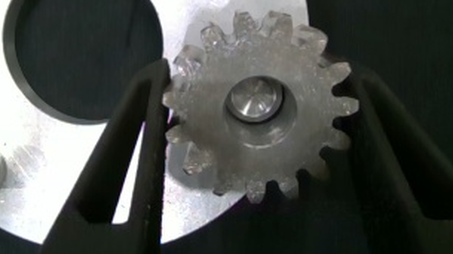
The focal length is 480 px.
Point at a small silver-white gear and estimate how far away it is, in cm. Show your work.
Location: (251, 101)
Opposite edges: (239, 190), (283, 14)
Size in pixels = sqrt((283 - 239)^2 + (190 - 14)^2) = 181 px
Actual size ≈ 3.9 cm
Depth = focal length * actual size / size in pixels = 480 * 3.9 / 181 = 10.3 cm
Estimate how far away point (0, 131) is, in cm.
15.6
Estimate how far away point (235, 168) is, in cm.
10.6
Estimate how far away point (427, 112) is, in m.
0.149
